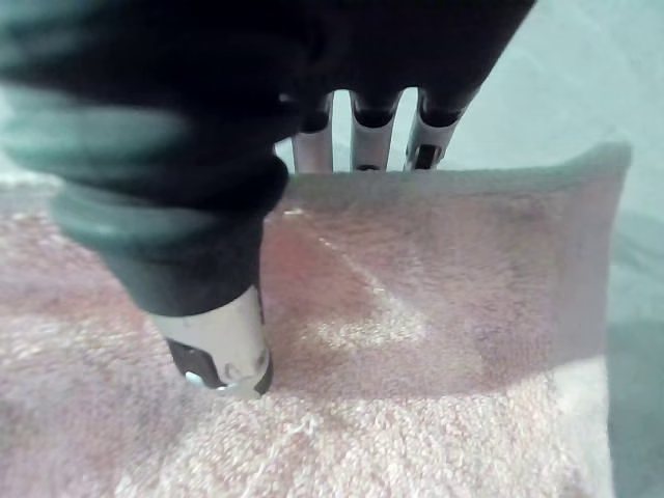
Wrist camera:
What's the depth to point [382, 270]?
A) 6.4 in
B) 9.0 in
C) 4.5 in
C)
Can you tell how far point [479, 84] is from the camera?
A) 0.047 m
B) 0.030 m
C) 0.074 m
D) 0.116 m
C)
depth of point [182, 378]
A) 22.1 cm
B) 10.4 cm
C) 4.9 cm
B)
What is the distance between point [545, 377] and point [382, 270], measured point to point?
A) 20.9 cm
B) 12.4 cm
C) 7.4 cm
C)
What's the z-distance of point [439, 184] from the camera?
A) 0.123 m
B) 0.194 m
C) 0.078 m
A)
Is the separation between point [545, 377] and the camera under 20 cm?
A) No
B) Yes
B)
